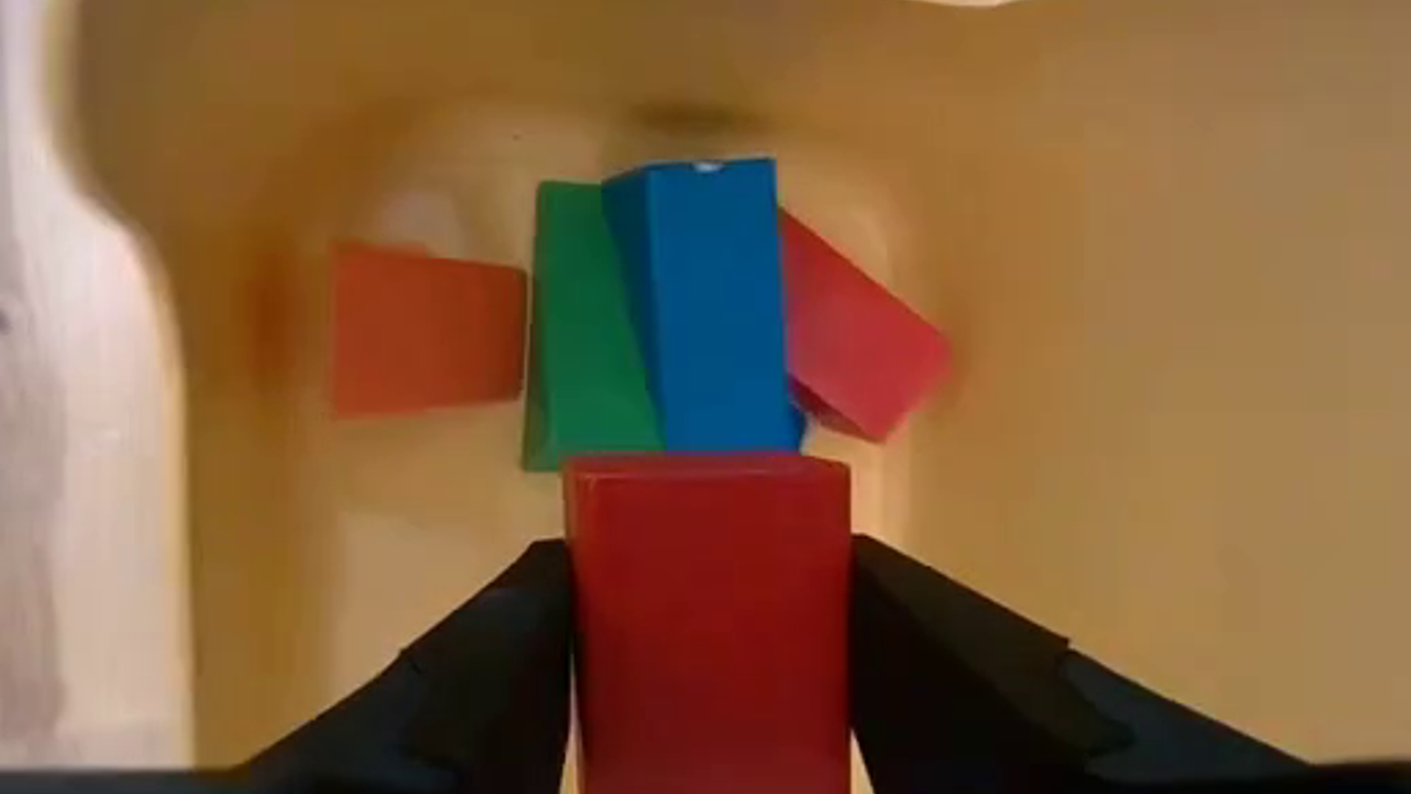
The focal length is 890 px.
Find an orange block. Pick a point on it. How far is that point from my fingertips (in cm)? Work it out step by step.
Where the fingertips would meet: pixel (691, 587), depth ≈ 11.0 cm
Orange block: pixel (426, 311), depth ≈ 18.5 cm
Ahead = object depth − fingertip depth = 18.5 − 11.0 = 7.5 cm
Right of the fingertips ≈ -4.8 cm
Down from the fingertips ≈ -4.4 cm
Total distance = √(ahead² + right² + down²) = √(7.5² + (-4.8)² + (-4.4)²) = 9.9 cm
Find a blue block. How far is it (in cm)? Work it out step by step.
Position in the image: (690, 207)
Opposite edges: (632, 315), (780, 301)
Size in the image = √((780 − 632)² + (315 − 301)²) = 149 px
Actual size ≈ 3.1 cm
Depth = focal length × actual size ÷ size in the image = 890 × 3.1 ÷ 149 = 18.5 cm
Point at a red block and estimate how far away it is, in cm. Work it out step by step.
Position in the image: (706, 534)
Opposite edges: (580, 685), (844, 685)
Size in the image = 844 − 580 = 264 px
Actual size ≈ 2.7 cm
Depth = focal length × actual size ÷ size in the image = 890 × 2.7 ÷ 264 = 9.1 cm
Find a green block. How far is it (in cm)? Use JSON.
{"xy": [591, 410], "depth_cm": 19.0}
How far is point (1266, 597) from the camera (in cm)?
15.3
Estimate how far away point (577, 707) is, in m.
0.095
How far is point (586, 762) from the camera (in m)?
0.094
